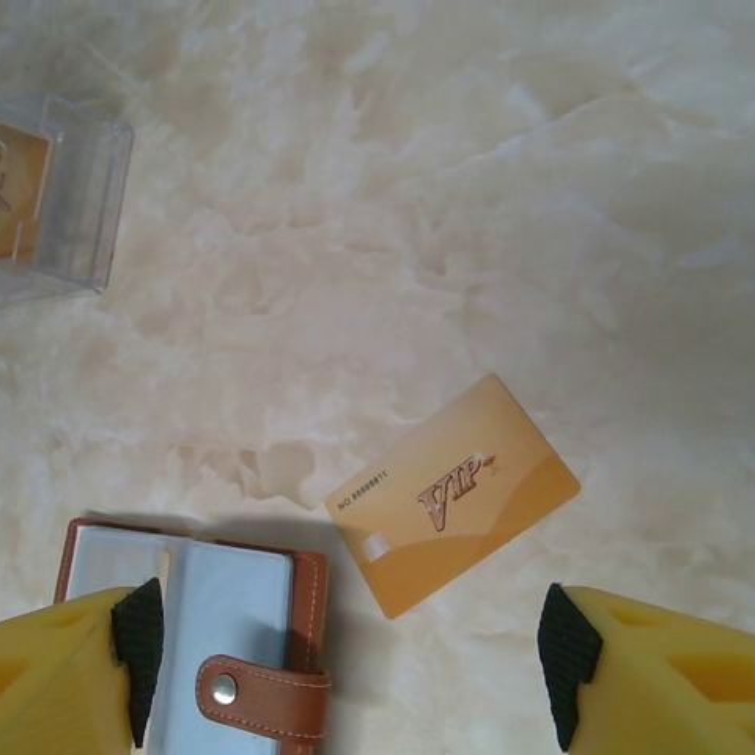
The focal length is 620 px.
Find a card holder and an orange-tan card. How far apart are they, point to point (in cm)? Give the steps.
Card holder: pixel (279, 700), depth ~ 20.5 cm
Orange-tan card: pixel (475, 475), depth ~ 22.7 cm
Gap across the image ~ 10.0 cm
Depth gap = 22.7 - 20.5 = 2.2 cm
Straight-line distance = sqrt(gap across the image**2 + depth gap**2) = sqrt(10.0**2 + 2.2**2) = 10.2 cm
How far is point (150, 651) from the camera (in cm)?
9.2
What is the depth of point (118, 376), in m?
0.328
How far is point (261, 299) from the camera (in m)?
0.294
